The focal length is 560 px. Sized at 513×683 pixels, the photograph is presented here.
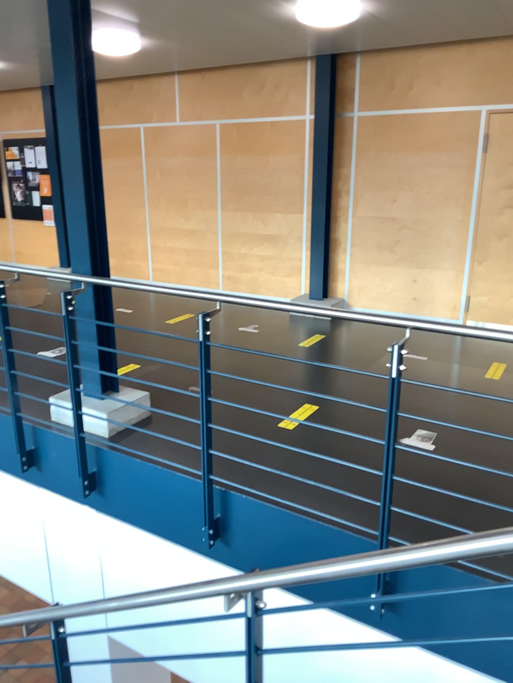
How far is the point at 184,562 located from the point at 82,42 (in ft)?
9.47

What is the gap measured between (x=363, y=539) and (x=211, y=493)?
822 millimetres

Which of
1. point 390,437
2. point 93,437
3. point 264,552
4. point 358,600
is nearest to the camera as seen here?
point 390,437

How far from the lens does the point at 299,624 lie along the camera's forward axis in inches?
100

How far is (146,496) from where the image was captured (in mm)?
3100

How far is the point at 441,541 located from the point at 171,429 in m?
2.47

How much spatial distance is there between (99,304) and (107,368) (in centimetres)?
39

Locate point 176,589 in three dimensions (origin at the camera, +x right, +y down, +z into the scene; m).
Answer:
(-0.21, 0.69, 1.52)

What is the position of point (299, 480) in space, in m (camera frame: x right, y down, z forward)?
(0.22, 0.74, 2.81)

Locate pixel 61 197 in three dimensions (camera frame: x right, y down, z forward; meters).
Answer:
(-1.13, -0.79, 3.26)

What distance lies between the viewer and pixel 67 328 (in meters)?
2.97

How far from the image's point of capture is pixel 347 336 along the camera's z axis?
15.6 ft

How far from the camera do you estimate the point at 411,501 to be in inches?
99.9

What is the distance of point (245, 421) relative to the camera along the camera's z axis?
11.3 ft

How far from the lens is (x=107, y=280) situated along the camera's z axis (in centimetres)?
295

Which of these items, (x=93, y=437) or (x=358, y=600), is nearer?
(x=358, y=600)

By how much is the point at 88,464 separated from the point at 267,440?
1.08m

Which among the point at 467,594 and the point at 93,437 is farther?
the point at 93,437

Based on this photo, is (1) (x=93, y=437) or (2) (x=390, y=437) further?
(1) (x=93, y=437)

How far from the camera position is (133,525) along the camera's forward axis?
321 cm

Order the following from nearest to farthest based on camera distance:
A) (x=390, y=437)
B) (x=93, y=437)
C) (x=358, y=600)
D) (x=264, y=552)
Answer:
(x=390, y=437) → (x=358, y=600) → (x=264, y=552) → (x=93, y=437)

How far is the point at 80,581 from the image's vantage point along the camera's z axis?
3641mm

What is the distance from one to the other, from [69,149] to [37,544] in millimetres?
2599
